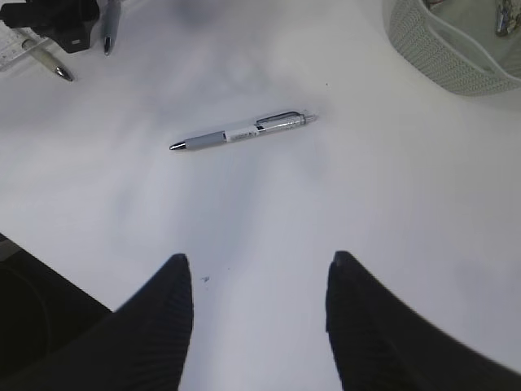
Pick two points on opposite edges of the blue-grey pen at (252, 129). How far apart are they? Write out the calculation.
Real span ≈ 14.7 cm
Endpoints: (172, 150), (312, 114)
Apparent span = √((312 - 172)² + (150 - 114)²) = 145 px
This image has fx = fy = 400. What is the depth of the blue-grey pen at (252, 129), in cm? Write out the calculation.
Depth = focal length × real span / apparent span = 400 × 14.7 / 145 = 40.6 cm
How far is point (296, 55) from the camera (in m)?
0.419
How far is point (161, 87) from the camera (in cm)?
40.2
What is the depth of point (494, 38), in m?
0.438
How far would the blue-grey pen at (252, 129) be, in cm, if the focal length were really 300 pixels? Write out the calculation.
Depth = focal length × real span / apparent span = 300 × 14.7 / 145 = 30.4 cm
